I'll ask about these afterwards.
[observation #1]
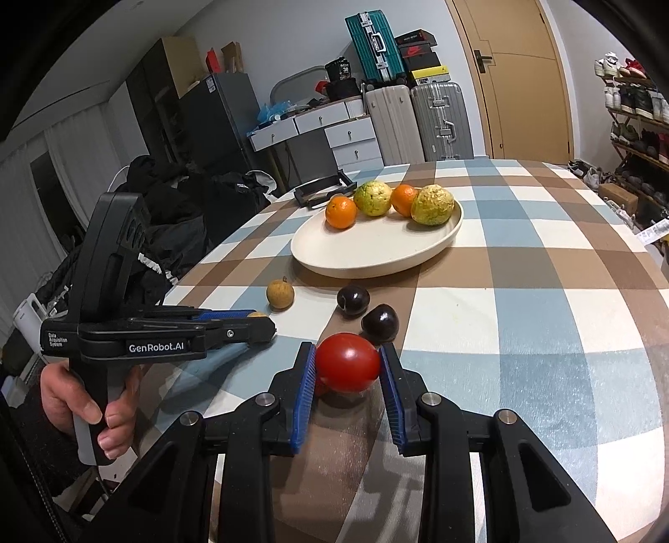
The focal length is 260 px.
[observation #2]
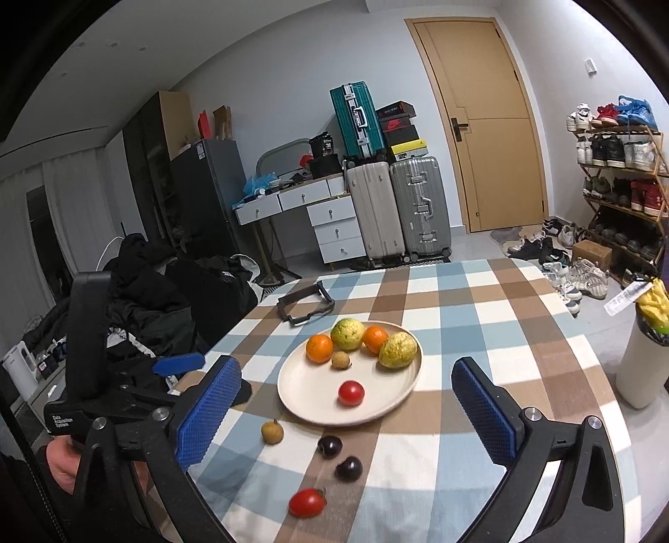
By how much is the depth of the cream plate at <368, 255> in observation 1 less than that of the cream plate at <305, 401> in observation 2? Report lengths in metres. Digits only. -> 0.045
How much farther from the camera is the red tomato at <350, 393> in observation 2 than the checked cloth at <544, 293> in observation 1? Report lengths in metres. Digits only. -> 0.126
